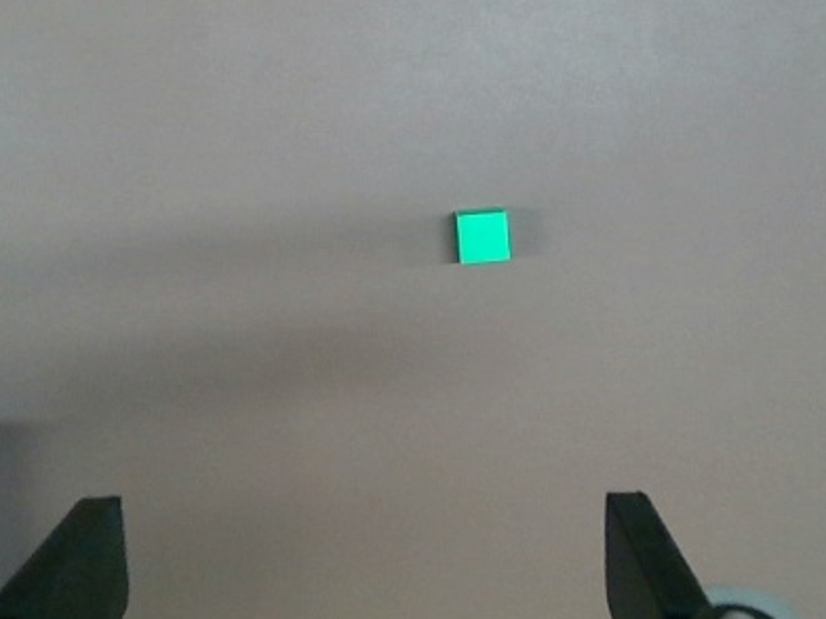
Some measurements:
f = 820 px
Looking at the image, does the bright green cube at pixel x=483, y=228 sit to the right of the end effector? yes
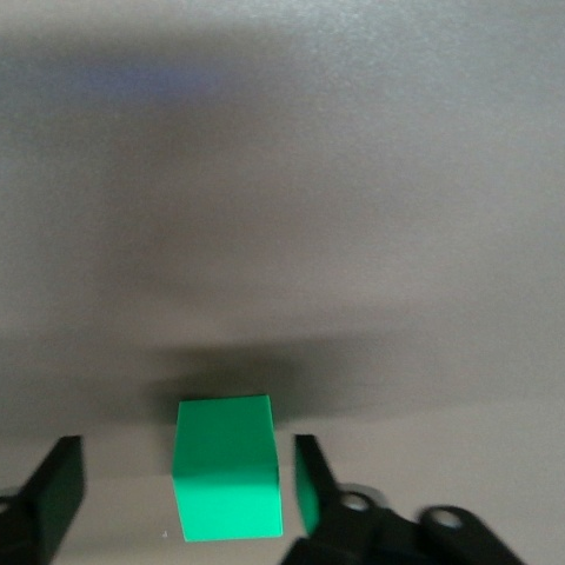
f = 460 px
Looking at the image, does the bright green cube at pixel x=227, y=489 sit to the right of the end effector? yes
